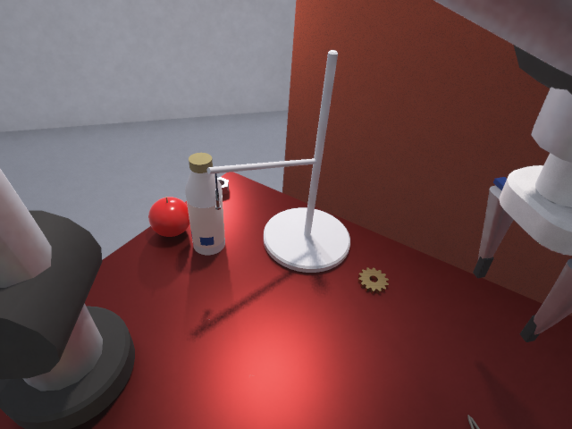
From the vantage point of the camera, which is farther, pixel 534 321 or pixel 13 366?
pixel 534 321

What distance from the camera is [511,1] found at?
0.518ft

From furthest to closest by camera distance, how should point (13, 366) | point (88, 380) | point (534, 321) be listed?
1. point (88, 380)
2. point (534, 321)
3. point (13, 366)

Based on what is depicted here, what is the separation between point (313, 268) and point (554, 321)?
291 mm

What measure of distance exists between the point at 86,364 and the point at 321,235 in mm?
357

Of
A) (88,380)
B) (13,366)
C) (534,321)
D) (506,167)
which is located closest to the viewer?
(13,366)

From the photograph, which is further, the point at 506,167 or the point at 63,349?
the point at 506,167

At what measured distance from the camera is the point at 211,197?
1.569ft

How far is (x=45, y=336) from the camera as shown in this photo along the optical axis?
0.262 meters

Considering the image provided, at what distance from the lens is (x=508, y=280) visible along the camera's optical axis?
79.3cm

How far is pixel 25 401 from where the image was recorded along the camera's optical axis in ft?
1.115

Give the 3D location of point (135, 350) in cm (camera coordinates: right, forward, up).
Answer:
(-17.9, 42.2, -16.2)

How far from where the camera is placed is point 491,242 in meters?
0.359

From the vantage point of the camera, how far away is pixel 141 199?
200.2cm

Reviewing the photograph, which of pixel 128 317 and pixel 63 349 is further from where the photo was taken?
pixel 128 317

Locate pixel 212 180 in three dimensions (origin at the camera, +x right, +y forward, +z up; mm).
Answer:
(-99, 474, 45)

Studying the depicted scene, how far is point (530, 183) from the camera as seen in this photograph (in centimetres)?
28.5

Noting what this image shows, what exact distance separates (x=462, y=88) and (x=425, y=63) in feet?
0.263

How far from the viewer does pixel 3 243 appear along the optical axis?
24.6 centimetres

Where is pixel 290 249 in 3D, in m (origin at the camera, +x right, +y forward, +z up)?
(0.008, 0.545, -0.054)

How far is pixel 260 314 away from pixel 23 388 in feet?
0.847

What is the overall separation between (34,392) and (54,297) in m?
0.143

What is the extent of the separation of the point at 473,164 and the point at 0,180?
73.1 centimetres
